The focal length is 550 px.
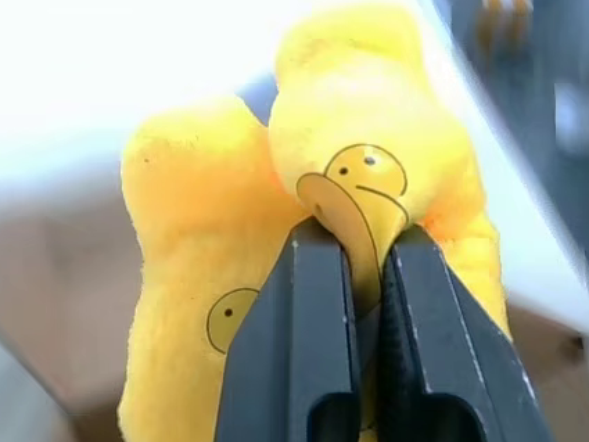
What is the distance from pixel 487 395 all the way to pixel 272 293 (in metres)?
0.029

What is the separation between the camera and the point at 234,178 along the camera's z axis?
0.366 feet

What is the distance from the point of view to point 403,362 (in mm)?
65

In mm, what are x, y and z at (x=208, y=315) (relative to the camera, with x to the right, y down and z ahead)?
(-17, 18, 107)

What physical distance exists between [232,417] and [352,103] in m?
0.055

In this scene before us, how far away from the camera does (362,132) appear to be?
0.282 ft

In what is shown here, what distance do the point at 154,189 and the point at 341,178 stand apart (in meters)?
0.049

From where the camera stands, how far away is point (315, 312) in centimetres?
6.8

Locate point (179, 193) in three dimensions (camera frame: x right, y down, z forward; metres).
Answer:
(-0.024, -0.006, 0.114)

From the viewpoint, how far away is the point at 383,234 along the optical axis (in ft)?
0.260

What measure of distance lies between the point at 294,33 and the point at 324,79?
0.022m

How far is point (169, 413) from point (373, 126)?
6.4 cm

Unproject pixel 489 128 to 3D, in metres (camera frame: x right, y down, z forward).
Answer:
(0.131, -0.063, 0.363)

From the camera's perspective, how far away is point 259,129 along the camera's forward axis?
0.116 m

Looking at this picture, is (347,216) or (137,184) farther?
(137,184)

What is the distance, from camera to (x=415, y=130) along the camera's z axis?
8.9 centimetres

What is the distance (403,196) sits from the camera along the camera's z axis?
8.1 cm

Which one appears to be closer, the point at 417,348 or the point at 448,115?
the point at 417,348

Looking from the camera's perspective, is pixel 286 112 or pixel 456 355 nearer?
pixel 456 355

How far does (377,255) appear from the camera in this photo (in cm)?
7.9

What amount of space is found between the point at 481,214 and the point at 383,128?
1.43 inches
